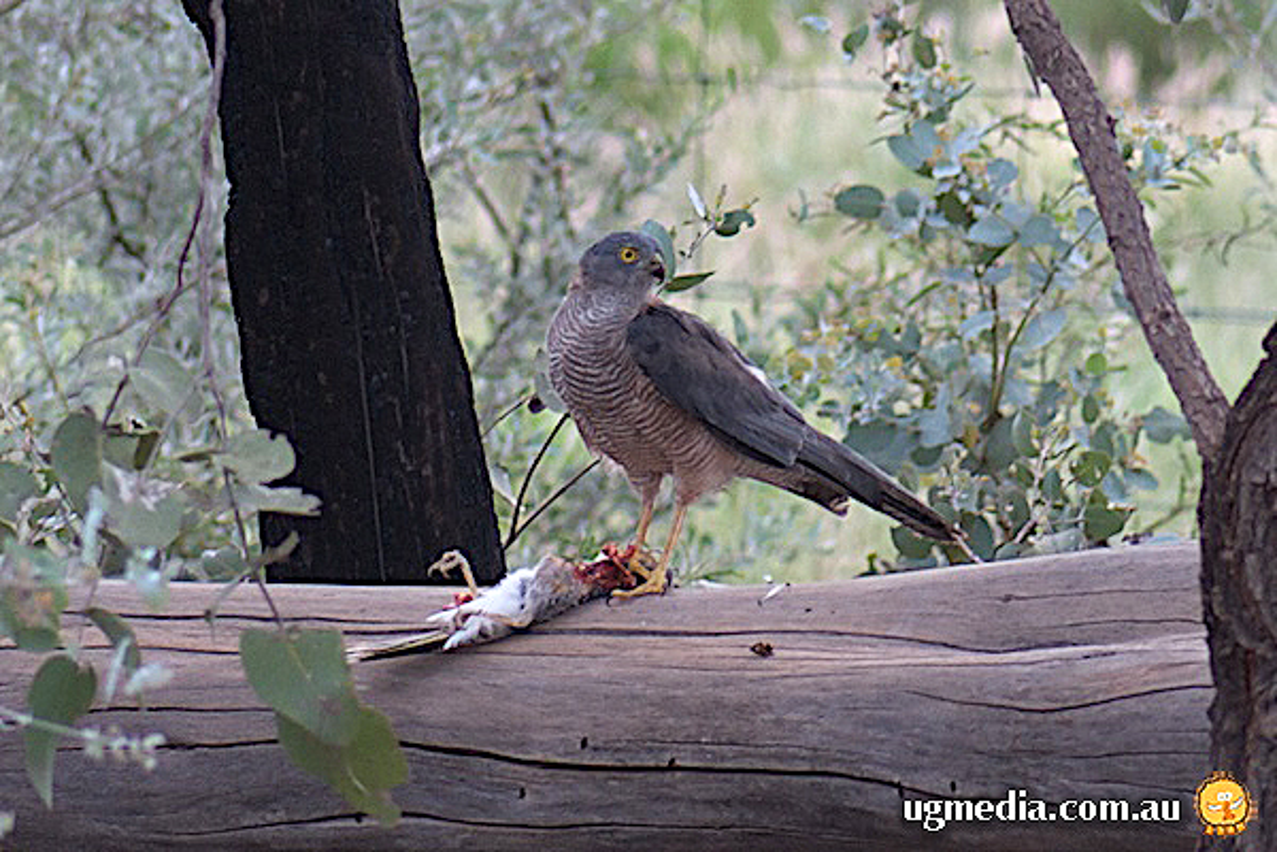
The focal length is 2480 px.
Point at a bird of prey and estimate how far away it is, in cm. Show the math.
Position in the image: (692, 403)
Opposite edges: (560, 305), (956, 539)
Size in the image = sqrt((956 - 560)^2 + (539 - 305)^2) = 460 px
True size ≈ 38.7 cm
Distance = focal length * true size / size in the image = 2480 * 38.7 / 460 = 208.6 cm
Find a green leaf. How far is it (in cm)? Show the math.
Position in the image: (58, 708)
Opposite edges: (37, 791), (69, 657)
Size in the image = sqrt((69 - 37)^2 + (791 - 657)^2) = 138 px
True size ≈ 7.8 cm
Distance = focal length * true size / size in the image = 2480 * 7.8 / 138 = 140.2 cm
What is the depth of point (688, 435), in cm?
207.9
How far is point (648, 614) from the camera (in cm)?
178.3
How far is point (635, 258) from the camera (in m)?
2.131
